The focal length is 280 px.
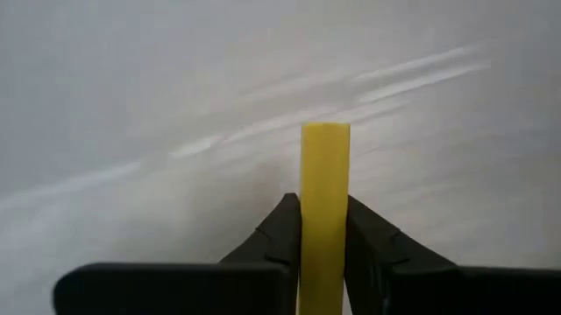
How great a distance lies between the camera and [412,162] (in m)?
0.16

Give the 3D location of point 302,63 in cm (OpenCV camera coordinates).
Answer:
(1.1, -5.4, 15.6)

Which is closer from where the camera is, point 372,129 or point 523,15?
point 372,129

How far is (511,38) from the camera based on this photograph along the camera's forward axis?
0.19 m

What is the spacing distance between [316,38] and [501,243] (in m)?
0.16

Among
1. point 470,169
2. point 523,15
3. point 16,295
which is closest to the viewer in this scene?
point 16,295

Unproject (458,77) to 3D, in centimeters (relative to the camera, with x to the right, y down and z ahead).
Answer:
(11.0, -5.2, 17.6)

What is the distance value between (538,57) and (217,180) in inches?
8.90

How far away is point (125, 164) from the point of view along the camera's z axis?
5.22 inches

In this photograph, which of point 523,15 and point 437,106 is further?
point 523,15

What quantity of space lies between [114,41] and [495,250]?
23.8cm

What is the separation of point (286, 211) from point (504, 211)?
0.16 m

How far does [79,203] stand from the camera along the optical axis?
0.416 feet

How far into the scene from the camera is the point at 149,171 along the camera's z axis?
13.4cm

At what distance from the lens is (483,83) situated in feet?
0.59

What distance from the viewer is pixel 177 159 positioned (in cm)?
13.7

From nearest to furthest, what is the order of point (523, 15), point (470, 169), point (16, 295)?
point (16, 295) < point (470, 169) < point (523, 15)

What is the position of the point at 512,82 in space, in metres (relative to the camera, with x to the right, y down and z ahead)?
(0.150, -0.051, 0.183)

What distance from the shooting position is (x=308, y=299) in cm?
8.6

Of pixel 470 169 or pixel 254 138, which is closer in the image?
pixel 254 138

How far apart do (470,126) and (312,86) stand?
10.2cm

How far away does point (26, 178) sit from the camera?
12.4cm

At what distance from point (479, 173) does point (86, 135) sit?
0.706ft
